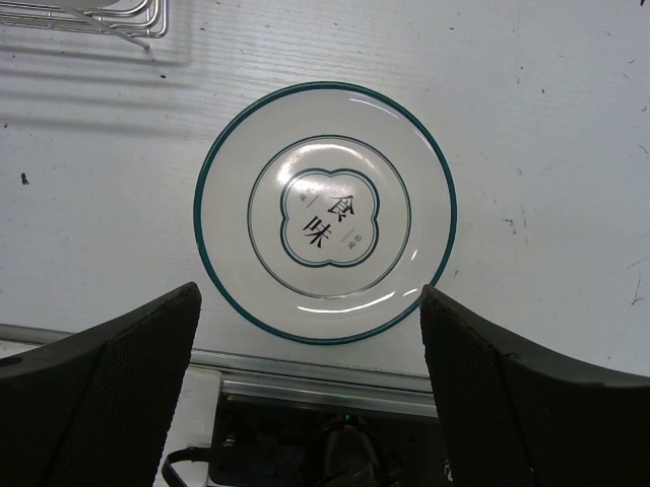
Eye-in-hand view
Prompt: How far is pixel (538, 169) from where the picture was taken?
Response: 29.2 cm

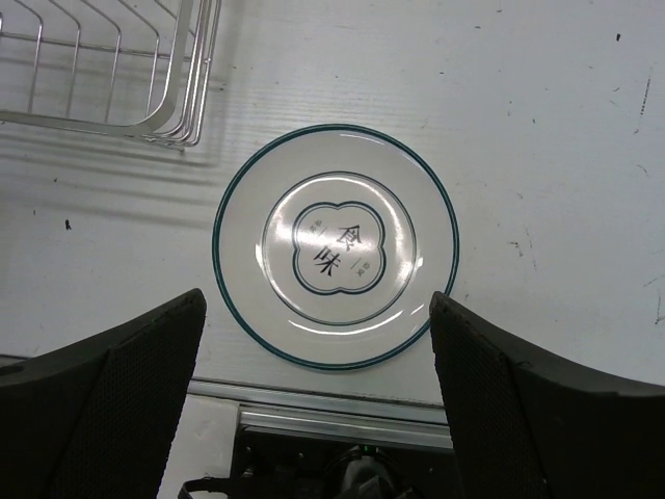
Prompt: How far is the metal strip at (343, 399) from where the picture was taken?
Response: 31.0 cm

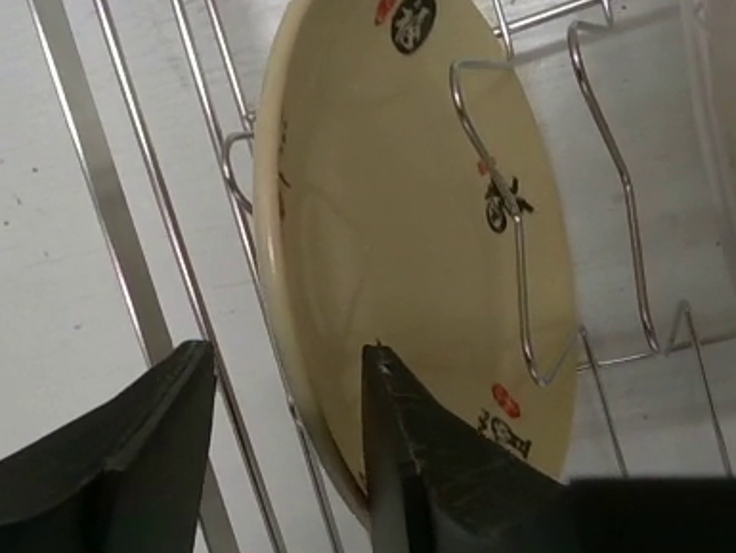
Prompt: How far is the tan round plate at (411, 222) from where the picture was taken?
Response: 17.7 cm

